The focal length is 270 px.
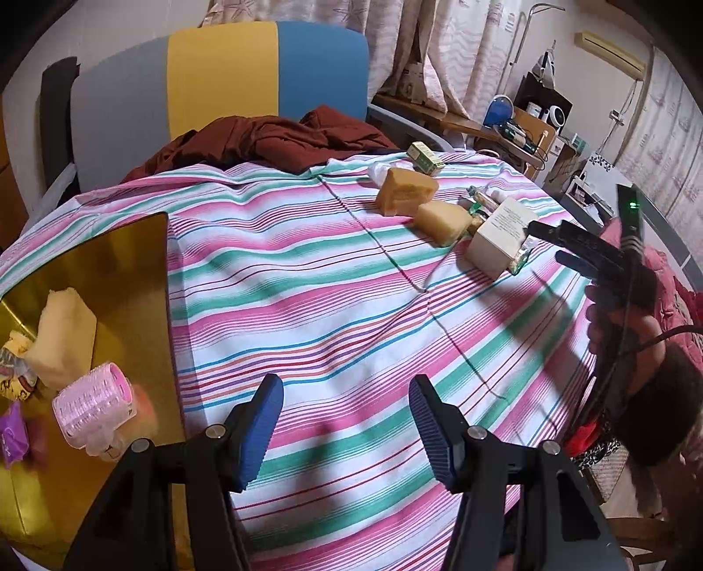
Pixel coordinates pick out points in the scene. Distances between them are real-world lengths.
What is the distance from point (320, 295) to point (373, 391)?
89mm

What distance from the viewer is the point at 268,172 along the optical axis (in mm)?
337

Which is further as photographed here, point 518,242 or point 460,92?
point 460,92

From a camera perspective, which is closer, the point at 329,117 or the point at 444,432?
the point at 444,432

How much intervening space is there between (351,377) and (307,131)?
0.41 meters

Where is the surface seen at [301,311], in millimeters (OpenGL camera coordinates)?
(-35, -3, -209)

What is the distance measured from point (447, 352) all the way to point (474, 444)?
0.14 metres

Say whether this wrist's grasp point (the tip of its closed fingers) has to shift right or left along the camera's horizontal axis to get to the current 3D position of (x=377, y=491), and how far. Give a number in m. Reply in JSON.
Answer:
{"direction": "right", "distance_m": 0.020}

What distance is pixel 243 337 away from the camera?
0.19 m

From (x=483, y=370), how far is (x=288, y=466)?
0.17 meters

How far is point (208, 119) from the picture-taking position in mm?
625

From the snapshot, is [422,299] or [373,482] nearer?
[373,482]

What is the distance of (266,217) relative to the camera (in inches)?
11.24

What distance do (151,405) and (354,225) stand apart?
0.26 m

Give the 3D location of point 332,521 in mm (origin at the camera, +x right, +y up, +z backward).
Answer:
(-7, -125, -121)

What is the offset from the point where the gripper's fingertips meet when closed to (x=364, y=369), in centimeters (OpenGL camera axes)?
(1.4, -0.9, -5.7)

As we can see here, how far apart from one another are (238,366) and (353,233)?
0.18 m

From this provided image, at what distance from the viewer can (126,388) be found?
0.13m

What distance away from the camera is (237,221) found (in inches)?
10.94

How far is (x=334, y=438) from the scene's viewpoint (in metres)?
0.16

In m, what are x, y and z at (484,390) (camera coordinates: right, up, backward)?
(0.111, -0.067, -0.189)

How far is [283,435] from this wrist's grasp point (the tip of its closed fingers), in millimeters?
63

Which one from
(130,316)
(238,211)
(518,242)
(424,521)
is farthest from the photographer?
(238,211)

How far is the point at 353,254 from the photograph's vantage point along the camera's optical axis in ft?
0.85

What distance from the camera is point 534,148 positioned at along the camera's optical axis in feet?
4.06

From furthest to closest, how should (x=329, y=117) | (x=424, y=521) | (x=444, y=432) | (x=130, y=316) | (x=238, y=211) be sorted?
(x=329, y=117) > (x=238, y=211) > (x=130, y=316) > (x=424, y=521) > (x=444, y=432)

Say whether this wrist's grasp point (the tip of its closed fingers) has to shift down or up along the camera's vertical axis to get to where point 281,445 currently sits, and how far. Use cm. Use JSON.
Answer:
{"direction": "down", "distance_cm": 5.0}
